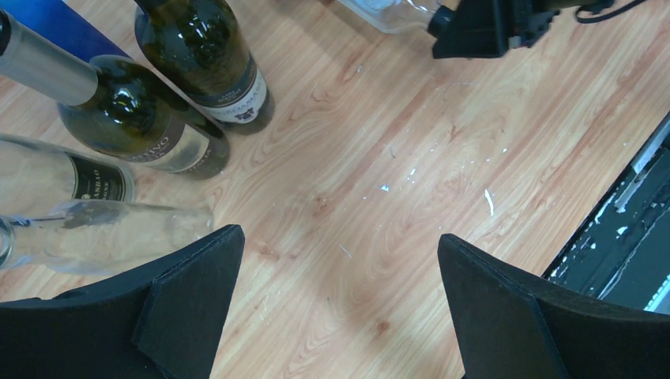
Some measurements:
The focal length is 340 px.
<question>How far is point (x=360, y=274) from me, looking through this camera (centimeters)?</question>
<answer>43 centimeters</answer>
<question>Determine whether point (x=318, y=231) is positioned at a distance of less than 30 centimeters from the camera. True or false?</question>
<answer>False</answer>
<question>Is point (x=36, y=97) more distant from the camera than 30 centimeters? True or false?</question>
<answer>True</answer>
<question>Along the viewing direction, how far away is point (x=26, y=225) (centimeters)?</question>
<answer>18 centimeters</answer>
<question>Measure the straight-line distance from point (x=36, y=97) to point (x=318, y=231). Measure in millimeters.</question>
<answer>399 millimeters</answer>
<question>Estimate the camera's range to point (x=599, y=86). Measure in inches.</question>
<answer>18 inches</answer>
